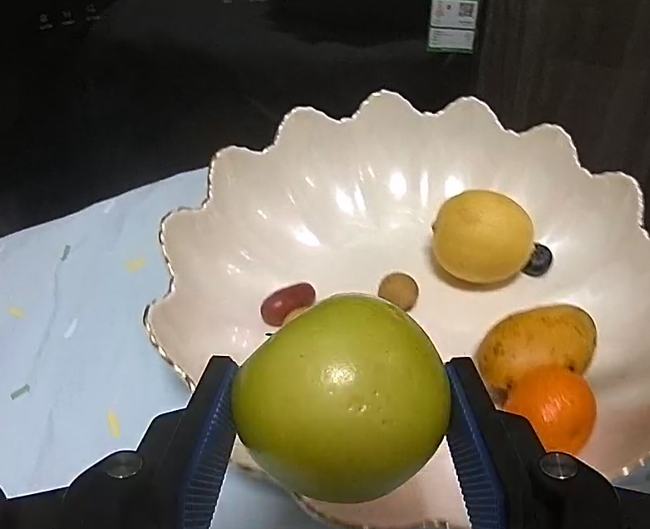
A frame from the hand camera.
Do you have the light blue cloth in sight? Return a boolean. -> True
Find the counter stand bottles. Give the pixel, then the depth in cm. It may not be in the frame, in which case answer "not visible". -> not visible
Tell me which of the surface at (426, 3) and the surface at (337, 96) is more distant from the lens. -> The surface at (337, 96).
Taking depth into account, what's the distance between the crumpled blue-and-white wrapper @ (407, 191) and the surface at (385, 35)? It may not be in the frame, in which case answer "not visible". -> not visible
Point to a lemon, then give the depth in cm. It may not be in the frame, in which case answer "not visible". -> (483, 237), 28 cm
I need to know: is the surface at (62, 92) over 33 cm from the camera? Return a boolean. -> True
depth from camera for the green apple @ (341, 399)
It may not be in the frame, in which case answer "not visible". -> 9 cm.
